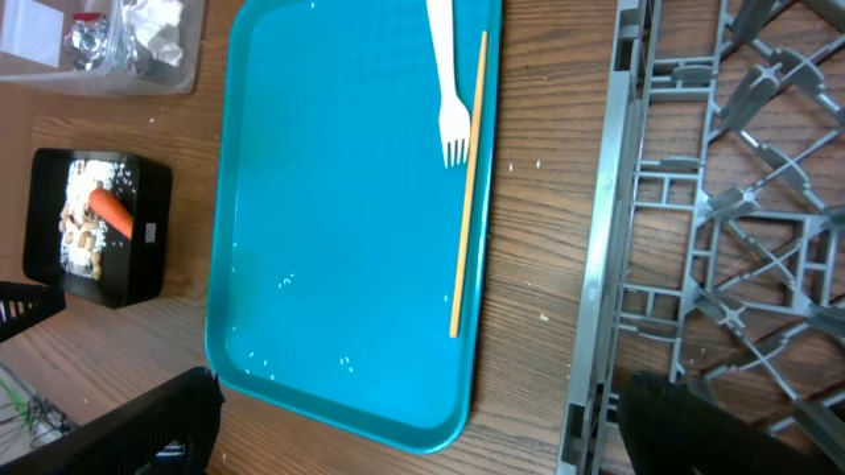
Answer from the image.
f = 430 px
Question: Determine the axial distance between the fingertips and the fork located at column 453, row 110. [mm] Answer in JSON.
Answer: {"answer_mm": 276}

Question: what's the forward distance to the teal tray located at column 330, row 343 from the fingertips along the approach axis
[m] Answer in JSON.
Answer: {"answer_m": 0.245}

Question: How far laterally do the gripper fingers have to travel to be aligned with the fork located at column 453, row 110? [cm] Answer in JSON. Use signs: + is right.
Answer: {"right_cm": 2.6}

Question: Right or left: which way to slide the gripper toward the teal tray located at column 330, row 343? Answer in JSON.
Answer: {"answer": "left"}

